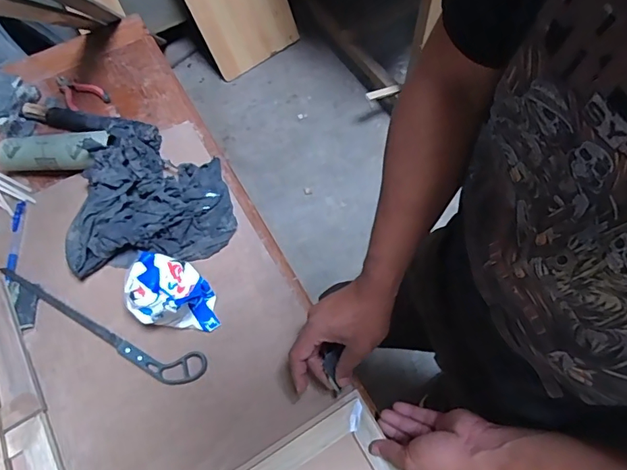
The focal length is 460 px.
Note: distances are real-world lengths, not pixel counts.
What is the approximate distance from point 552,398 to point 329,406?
0.281m

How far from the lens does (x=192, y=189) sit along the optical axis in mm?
665

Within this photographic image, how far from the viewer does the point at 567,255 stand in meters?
0.284

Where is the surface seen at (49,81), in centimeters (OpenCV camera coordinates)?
(-47.8, -28.0, 83.8)

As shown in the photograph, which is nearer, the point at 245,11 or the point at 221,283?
the point at 221,283

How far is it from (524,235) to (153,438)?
0.485m

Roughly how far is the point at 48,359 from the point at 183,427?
0.668 feet

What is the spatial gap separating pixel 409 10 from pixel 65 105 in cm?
132.8

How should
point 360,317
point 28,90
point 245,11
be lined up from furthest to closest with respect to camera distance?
point 245,11, point 28,90, point 360,317

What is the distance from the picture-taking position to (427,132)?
418 millimetres

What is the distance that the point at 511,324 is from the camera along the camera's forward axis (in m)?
0.364

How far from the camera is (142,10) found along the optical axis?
1591 millimetres

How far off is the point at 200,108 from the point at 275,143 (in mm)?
339

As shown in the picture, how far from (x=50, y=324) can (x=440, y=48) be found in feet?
1.953

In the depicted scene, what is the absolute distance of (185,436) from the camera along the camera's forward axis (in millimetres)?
567

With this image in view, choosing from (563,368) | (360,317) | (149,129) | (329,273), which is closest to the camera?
(563,368)

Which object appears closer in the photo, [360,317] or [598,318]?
[598,318]

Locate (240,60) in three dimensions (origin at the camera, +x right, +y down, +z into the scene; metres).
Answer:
(-0.278, -0.671, 1.743)

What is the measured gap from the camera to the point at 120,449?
0.563 metres

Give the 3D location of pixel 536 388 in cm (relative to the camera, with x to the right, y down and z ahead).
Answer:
(18.0, 12.4, 37.1)

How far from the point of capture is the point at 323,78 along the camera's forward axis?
1.769 m

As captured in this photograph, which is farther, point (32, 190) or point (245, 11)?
point (245, 11)

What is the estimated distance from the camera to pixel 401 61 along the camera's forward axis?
72.61 inches
